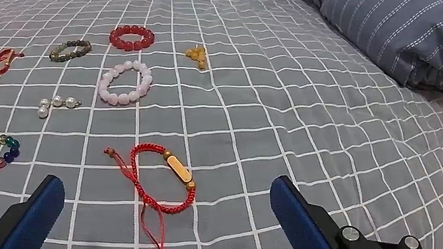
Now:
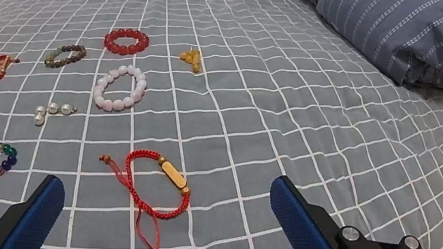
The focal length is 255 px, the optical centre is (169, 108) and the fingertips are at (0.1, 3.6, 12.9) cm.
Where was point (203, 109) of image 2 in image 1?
[209, 104]
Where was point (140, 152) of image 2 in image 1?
[145, 146]
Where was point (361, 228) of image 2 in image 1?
[364, 227]
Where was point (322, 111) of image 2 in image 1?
[327, 109]
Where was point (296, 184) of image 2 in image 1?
[300, 181]
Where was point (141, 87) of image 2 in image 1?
[147, 82]
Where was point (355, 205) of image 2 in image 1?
[359, 204]
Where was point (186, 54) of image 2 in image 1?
[192, 51]
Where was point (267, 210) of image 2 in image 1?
[269, 208]
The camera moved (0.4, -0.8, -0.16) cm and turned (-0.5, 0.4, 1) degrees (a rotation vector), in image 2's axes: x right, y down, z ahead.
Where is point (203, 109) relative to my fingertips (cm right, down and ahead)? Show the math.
In image 1: (209, 104)
Lens distortion: small
With the camera's turn undone = (209, 104) rotated by (0.5, -0.4, -1) degrees = (207, 101)
Disparity in y = 101 − 109 = -8 px, too small to triangulate
Estimated depth ≈ 28.8 cm
Right of the camera = (x − centre x) × depth / focal length = (203 − 169) × 28.8 / 255 = 3.8 cm
Down from the camera = (y − centre y) × depth / focal length = (109 − 108) × 28.8 / 255 = 0.1 cm
Offset = (right, down, depth) − fingertips = (3.8, 0.1, 28.8) − (0.1, 3.6, 12.9) = (3.7, -3.5, 15.9) cm
Is that point where the fingertips would close? no
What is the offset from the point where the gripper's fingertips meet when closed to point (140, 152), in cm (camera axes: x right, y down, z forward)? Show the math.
In image 1: (145, 146)
Lens distortion: small
With the camera's turn undone = (145, 146) rotated by (0.5, -0.4, -1) degrees = (144, 144)
Disparity in y = 144 − 152 = -8 px, too small to triangulate
Estimated depth ≈ 23.7 cm
Right of the camera ≈ -2.8 cm
Down from the camera ≈ 4.2 cm
Offset = (right, down, depth) − fingertips = (-2.8, 4.2, 23.7) − (0.1, 3.6, 12.9) = (-2.9, 0.6, 10.8) cm
Is that point where the fingertips would close? no
